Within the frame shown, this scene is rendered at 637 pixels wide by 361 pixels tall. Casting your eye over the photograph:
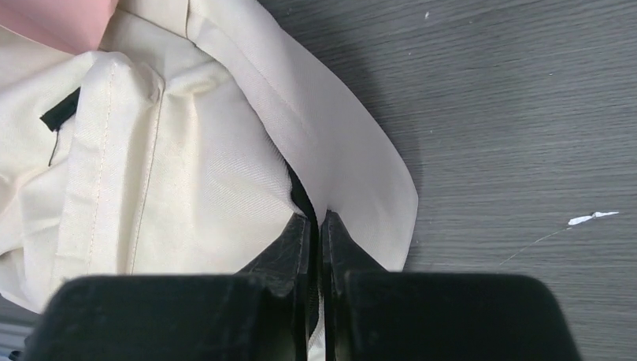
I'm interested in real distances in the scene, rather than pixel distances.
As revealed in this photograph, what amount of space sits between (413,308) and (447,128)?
208mm

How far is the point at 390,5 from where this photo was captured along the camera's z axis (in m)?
0.209

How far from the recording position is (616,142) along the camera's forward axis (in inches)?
7.53

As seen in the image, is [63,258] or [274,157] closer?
[274,157]

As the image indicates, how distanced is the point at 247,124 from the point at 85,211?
0.451 ft

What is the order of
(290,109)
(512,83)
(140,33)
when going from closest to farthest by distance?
1. (290,109)
2. (512,83)
3. (140,33)

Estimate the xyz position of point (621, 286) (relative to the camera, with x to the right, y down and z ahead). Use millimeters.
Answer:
(196, 68, 215)

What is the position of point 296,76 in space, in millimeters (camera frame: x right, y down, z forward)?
(-11, -50, 164)

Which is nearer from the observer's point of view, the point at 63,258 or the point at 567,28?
the point at 567,28

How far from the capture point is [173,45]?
8.62 inches

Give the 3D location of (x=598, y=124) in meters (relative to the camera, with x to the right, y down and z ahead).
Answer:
(0.162, -0.033, 0.192)

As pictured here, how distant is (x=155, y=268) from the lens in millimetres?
247

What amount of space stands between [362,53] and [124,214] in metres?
0.193

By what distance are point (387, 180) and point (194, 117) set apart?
0.125 meters

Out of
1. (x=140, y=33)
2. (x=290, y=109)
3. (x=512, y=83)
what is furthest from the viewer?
(x=140, y=33)

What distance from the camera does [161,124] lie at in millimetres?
221

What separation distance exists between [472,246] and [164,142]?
22.2 centimetres

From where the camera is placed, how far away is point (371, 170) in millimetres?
182

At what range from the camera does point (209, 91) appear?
21.0 cm

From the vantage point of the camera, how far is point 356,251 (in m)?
0.096

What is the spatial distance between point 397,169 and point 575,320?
6.73 inches

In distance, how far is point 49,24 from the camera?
22.0cm
